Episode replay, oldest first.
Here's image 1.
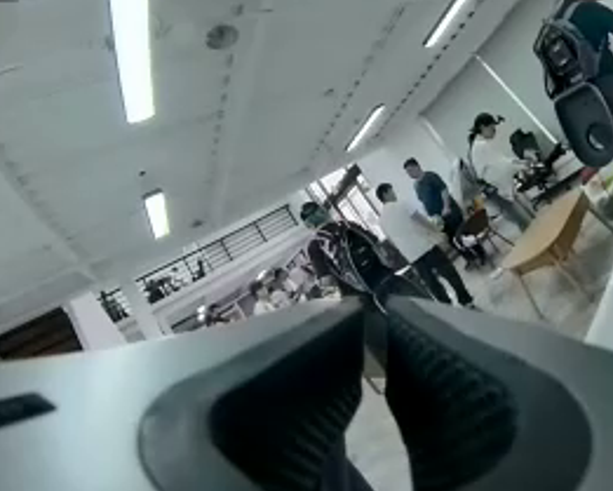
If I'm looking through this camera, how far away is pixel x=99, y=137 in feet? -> 9.3
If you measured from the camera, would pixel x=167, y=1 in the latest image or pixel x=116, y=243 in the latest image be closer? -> pixel x=167, y=1 in the latest image
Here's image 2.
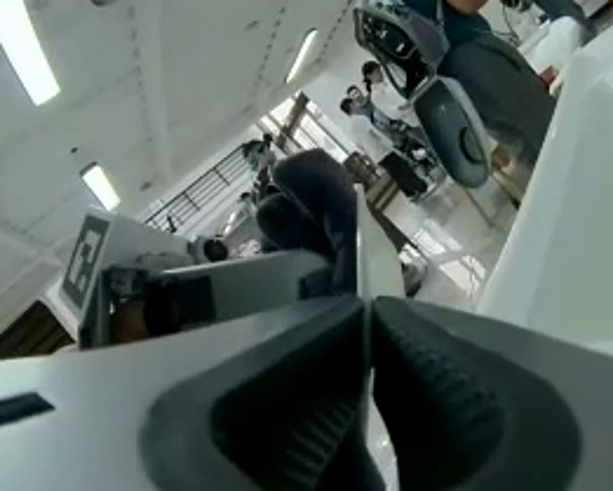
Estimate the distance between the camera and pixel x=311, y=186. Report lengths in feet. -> 0.5
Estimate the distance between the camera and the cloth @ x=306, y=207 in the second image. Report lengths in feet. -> 0.5
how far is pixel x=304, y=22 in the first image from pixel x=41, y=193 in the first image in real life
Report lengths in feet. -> 9.7
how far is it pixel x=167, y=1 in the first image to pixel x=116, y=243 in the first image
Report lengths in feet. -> 12.3
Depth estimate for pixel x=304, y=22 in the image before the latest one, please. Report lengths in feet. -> 9.1
